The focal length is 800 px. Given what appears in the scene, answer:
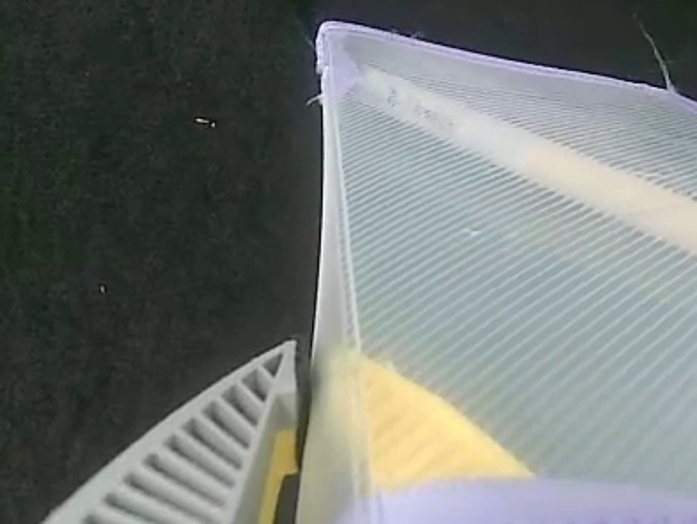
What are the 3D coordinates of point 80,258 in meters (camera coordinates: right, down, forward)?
(-0.082, -0.001, 0.255)

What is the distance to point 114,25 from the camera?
24.4cm

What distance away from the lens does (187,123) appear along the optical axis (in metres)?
0.25

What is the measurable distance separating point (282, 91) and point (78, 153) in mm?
65

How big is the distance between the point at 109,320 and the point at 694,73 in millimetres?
202

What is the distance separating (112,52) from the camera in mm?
245

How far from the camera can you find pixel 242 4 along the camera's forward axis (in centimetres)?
24.4

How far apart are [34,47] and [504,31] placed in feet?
0.47

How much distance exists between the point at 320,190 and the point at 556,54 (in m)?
0.09

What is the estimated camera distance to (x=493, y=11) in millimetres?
246

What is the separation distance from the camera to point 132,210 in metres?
0.25

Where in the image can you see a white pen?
[591,183]

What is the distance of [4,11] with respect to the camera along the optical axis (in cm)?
24.2

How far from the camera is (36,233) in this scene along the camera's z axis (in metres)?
0.25

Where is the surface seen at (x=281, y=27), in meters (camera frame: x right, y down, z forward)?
(-0.021, -0.071, 0.246)
